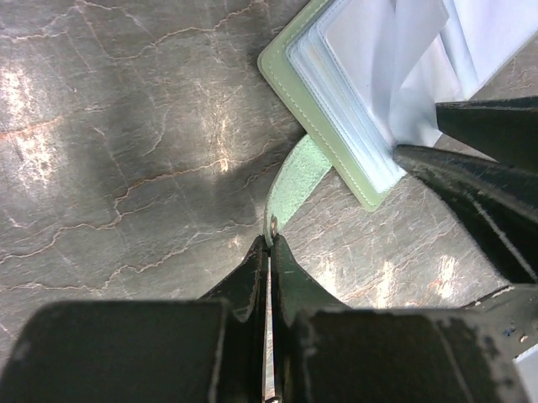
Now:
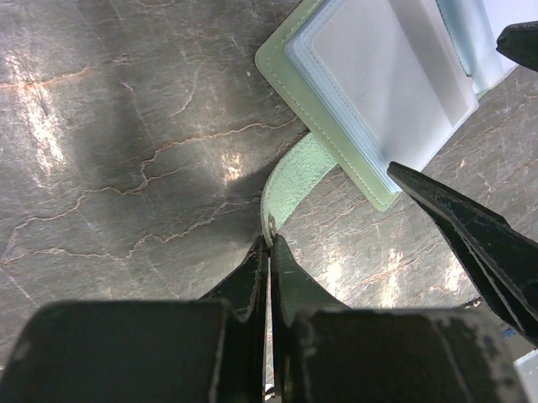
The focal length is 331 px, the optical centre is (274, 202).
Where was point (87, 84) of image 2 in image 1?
[60, 131]
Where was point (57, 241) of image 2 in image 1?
[34, 276]
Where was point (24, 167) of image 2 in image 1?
[1, 209]
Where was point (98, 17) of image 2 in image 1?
[70, 70]
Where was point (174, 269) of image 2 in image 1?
[150, 297]
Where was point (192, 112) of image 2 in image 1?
[162, 151]
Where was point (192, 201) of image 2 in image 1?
[165, 233]
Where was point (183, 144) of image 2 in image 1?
[154, 181]
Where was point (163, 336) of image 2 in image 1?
on the gripper
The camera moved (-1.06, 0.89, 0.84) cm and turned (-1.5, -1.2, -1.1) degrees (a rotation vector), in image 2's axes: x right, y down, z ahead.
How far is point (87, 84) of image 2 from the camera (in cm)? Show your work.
Same point in image 1: (60, 131)
Lens distortion: small
Without the rotation = (60, 131) rotated by (1.5, 1.2, 1.1) degrees = (70, 119)
Shift in y = 119 - 84 = 35 px
Pixels from centre = 119 - 202 = -83 px
Depth = (focal length * move down - pixels from centre * move ahead) / shift = (331 * 0.89 - (-83) * 0.84) / 35 = (294.59 - (-69.72)) / 35 = 364.31 / 35 = 10.4 cm
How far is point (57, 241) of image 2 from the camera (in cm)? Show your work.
Same point in image 1: (34, 276)
Lens distortion: small
Without the rotation = (34, 276) rotated by (1.5, 1.2, 1.1) degrees = (44, 261)
Shift in y = 261 - 241 = 20 px
Pixels from centre = 261 - 202 = 59 px
Depth = (focal length * move down - pixels from centre * move ahead) / shift = (331 * 0.89 - 59 * 0.84) / 20 = (294.59 - 49.56) / 20 = 245.03 / 20 = 12.3 cm
